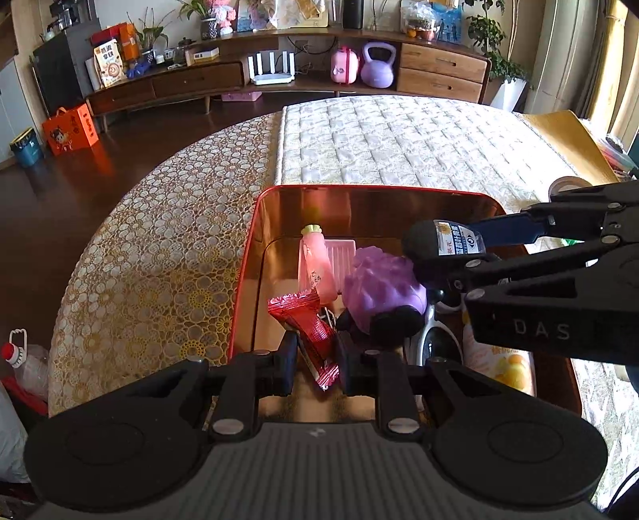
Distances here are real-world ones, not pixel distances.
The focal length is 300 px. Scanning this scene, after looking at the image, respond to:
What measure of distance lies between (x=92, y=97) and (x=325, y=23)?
1.551m

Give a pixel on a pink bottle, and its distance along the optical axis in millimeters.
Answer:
(318, 264), 201 millimeters

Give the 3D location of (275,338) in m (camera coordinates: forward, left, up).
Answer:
(0.191, 0.027, -0.047)

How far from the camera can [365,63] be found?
4.322 feet

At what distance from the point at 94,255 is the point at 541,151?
0.683 m

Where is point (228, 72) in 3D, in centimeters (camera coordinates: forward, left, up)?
(133.2, 48.0, 105.7)

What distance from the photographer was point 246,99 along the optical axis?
1.615m

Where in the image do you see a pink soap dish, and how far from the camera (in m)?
(342, 256), 0.214 m

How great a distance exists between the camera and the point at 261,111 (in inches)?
60.75

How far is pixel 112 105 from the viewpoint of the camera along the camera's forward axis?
1398 millimetres

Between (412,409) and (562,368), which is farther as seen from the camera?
(562,368)

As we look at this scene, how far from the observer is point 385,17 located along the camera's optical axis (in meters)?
1.281

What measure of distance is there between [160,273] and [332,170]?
20.7 centimetres

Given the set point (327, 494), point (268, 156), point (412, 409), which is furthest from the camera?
point (268, 156)

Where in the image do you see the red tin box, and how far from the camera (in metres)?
[256, 224], 0.180 metres

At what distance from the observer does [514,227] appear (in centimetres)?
14.6

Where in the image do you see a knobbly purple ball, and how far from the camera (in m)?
(383, 288), 0.160 m

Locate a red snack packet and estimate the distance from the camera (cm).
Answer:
(316, 334), 15.1 cm

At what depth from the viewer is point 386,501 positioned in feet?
0.125

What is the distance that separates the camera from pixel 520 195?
30.4cm

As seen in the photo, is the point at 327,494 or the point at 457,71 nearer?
the point at 327,494

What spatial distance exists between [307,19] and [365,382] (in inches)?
72.11
